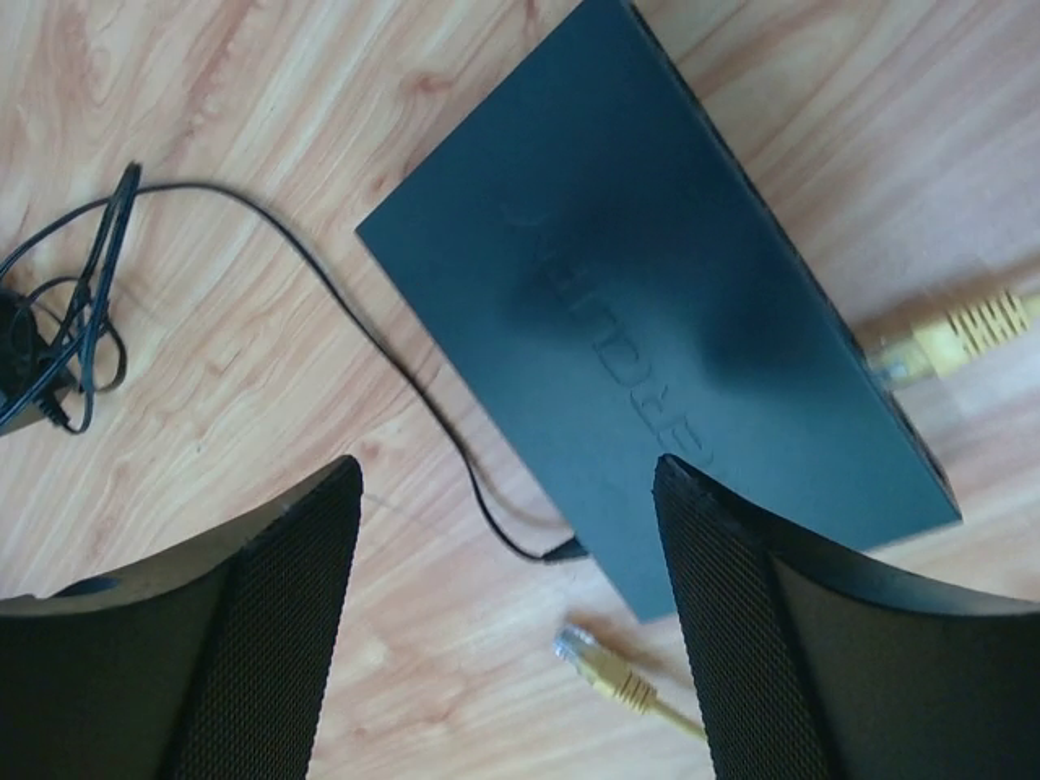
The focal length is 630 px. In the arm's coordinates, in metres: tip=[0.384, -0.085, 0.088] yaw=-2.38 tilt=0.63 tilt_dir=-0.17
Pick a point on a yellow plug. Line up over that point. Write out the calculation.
Yellow plug: pixel (608, 673)
Going straight down, the gripper lands at: (568, 405)
Offset right in the picture: about 0.015 m
Offset up in the picture: about -0.116 m
Picture right, in the arm's axes = (cos(yaw), sin(yaw)) = (cos(-2.38), sin(-2.38)) = (-0.724, -0.690)
Picture up, in the arm's axes = (-sin(yaw), cos(yaw)) = (0.690, -0.724)
Move = offset right * picture right + offset up * picture up = 0.015 * (-0.724, -0.690) + (-0.116) * (0.690, -0.724) = (-0.091, 0.074) m
New position = tip + move = (0.384, -0.085) + (-0.091, 0.074) = (0.293, -0.011) m
Length of the move = sqrt((-0.091)^2 + 0.074^2) = 0.117 m
Lined up before the move (within 0.02 m)? 0.117 >= 0.02, so no
